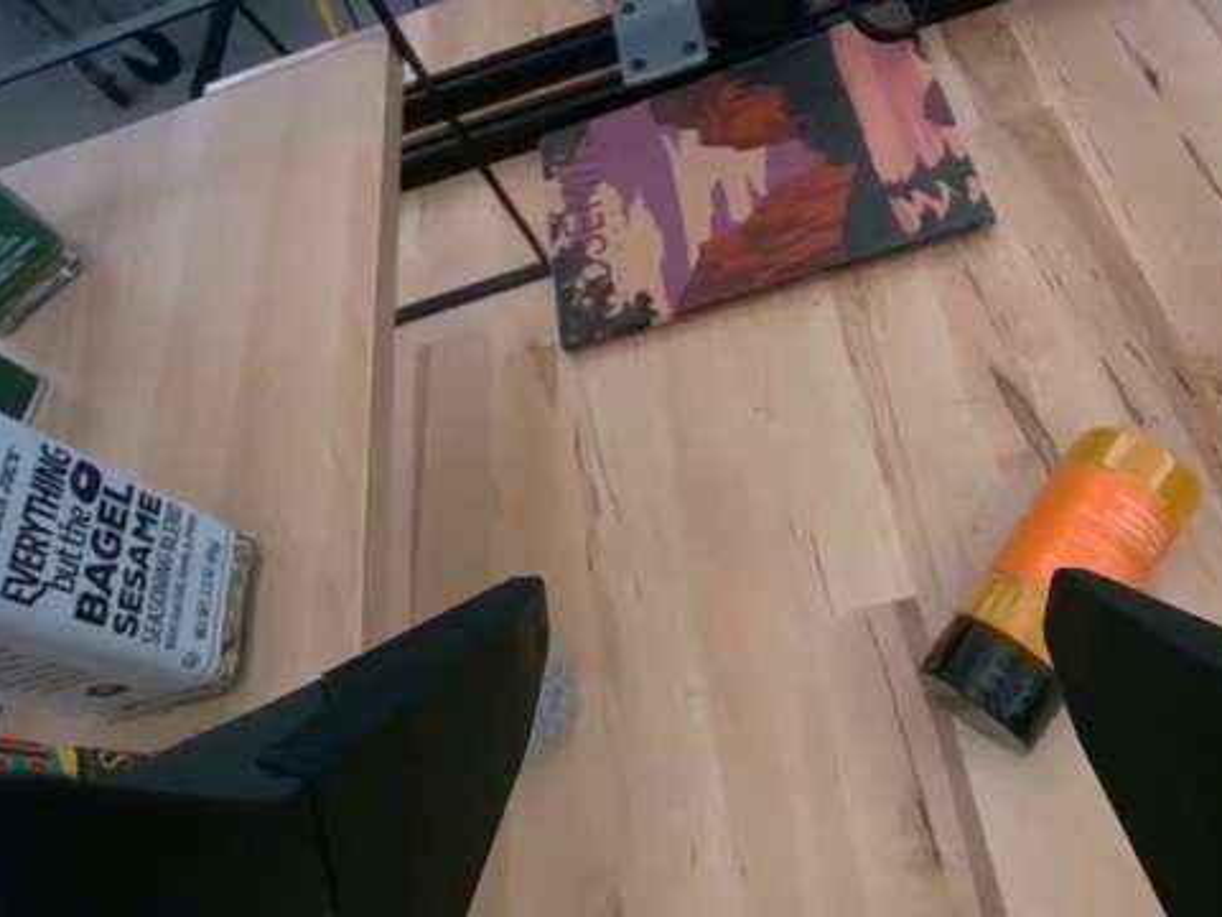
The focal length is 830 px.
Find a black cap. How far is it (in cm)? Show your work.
Position in the image: (986, 676)
Opposite edges: (935, 644), (1047, 719)
Size in the image = sqrt((1047 - 935)^2 + (719 - 644)^2) = 135 px
Actual size: about 4.1 cm
Distance from the camera = focal length * actual size / size in the image = 830 * 4.1 / 135 = 25.2 cm
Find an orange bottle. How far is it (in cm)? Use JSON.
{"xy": [1116, 505], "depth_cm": 27.4}
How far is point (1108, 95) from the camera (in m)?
0.411
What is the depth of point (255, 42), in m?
2.130
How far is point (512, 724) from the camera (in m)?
0.093
